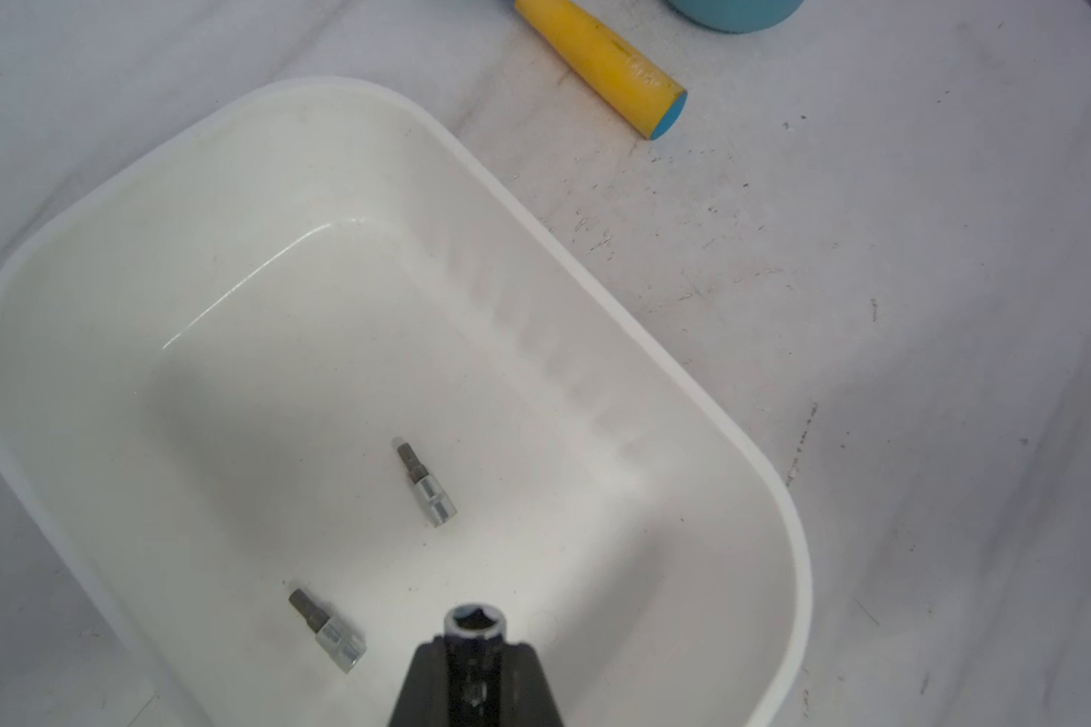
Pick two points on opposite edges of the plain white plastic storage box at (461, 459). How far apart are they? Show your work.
Real span ~ 16.5 cm
Opposite edges: (160, 689), (639, 325)
Apparent span = sqrt((639 - 160)**2 + (689 - 325)**2) = 602 px
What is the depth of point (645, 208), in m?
0.25
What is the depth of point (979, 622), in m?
0.22
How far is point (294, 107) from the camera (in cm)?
17.5
